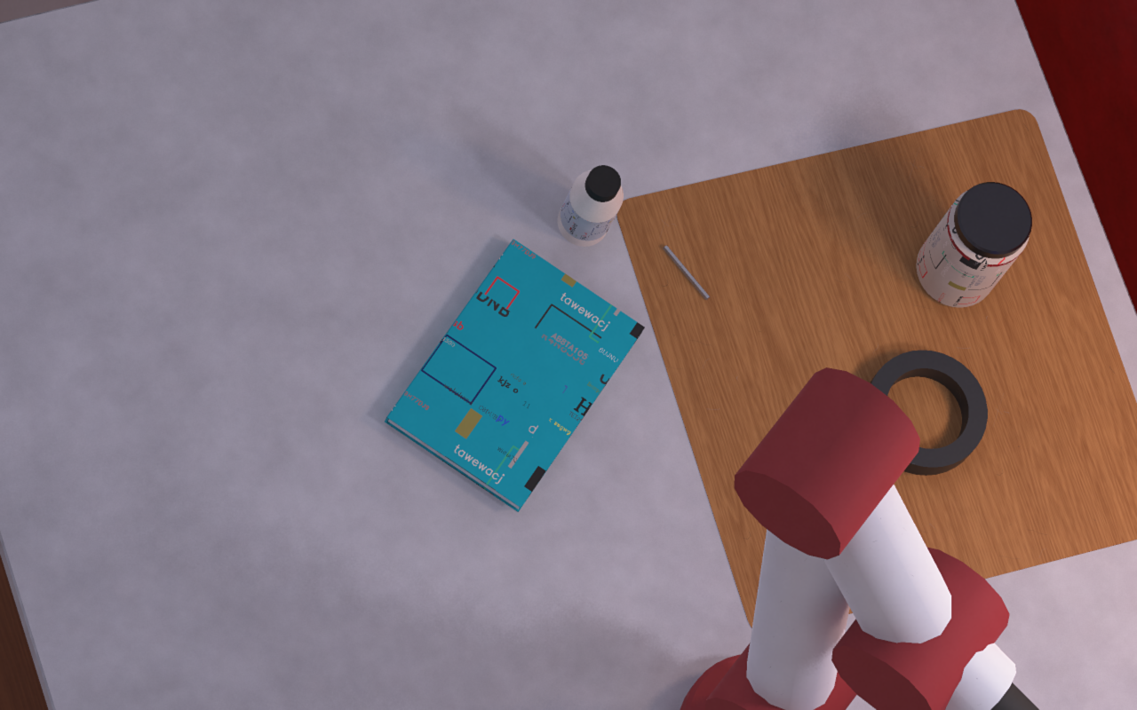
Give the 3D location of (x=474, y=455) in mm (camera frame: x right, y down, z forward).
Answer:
(-82, 88, 3911)

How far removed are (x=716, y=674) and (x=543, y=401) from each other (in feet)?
0.950

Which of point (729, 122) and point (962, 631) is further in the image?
point (729, 122)

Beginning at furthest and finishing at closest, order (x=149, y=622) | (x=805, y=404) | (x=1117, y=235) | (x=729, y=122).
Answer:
(x=1117, y=235) > (x=729, y=122) > (x=149, y=622) > (x=805, y=404)

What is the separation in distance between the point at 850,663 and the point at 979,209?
606 millimetres

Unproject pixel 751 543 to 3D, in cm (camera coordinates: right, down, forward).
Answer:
(16.2, 16.7, 394.5)

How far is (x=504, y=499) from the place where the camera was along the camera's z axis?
391.4 cm

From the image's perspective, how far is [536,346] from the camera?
3.954 m

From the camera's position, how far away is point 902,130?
13.465 feet

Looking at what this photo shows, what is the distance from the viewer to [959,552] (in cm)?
397.8

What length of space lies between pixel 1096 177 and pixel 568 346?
1.013 m

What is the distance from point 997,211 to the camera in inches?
155.09

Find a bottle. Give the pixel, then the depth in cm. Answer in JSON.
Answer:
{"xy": [591, 206], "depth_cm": 393.4}

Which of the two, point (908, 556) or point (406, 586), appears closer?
point (908, 556)

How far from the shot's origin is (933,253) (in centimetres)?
400.0

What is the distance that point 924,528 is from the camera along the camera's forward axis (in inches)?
156.66

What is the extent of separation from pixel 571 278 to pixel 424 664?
0.380 meters

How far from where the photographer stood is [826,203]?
4065 millimetres
